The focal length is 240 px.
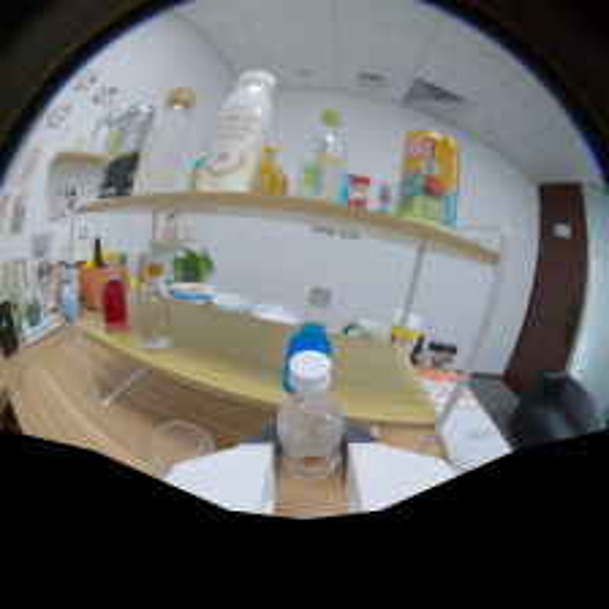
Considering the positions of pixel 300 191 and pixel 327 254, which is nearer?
pixel 300 191

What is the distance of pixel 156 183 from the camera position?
0.587 feet

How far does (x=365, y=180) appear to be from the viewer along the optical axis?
1.729 m

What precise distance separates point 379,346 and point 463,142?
8.196 ft

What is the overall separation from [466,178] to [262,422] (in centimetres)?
246.5

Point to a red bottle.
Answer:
[115,303]

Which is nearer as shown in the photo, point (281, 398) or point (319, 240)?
point (281, 398)

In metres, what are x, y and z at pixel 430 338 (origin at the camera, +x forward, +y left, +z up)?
(2.030, -1.204, -0.309)

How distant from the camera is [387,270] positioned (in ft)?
6.299

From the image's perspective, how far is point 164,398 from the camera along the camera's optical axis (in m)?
0.351

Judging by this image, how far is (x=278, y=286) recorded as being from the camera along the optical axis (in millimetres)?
2064

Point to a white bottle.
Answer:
[243,129]

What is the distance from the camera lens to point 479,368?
2.031 meters

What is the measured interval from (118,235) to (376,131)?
2100mm

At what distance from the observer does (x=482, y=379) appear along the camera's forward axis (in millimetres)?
1989

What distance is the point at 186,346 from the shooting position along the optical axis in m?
0.256

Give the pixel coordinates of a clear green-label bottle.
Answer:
[324,156]

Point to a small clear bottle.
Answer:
[311, 425]

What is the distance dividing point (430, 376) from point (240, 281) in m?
1.819

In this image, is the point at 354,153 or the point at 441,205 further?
the point at 354,153

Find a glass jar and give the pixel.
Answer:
(169, 137)

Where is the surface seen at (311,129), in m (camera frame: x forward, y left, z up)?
(1.645, -0.058, 1.548)

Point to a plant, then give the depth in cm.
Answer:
(194, 265), 135.8 cm
